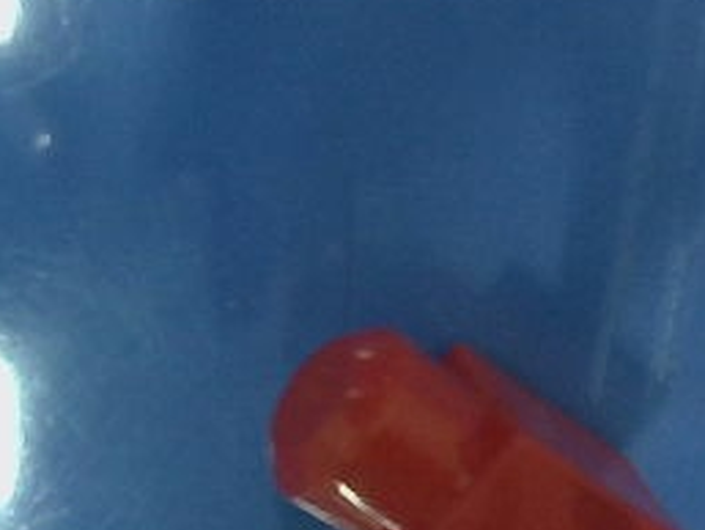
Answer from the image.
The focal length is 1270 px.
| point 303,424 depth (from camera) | 17.8 centimetres |
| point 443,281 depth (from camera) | 19.0 centimetres |
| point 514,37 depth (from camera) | 17.6 centimetres |
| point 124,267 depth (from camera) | 18.1 centimetres |
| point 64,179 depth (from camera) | 17.5 centimetres |
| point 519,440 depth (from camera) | 16.5 centimetres |
